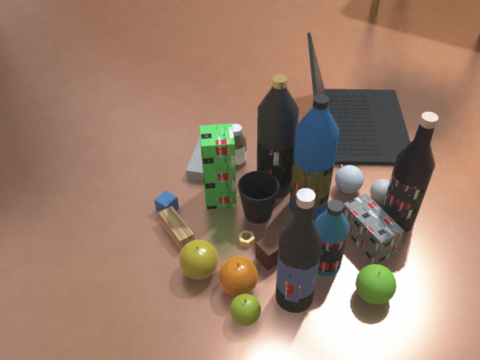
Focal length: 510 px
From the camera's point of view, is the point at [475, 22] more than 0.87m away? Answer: yes
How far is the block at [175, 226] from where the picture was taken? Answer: I'd estimate 1.108m.
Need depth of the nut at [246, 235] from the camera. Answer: About 1.124m.
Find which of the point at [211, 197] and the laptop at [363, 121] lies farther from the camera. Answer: Probably the laptop at [363, 121].
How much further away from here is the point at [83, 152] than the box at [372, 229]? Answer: Roughly 0.293m.
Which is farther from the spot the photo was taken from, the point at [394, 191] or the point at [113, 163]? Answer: The point at [113, 163] is deeper.
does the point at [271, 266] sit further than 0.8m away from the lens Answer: yes
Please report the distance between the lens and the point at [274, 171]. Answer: It's 1.146m away.
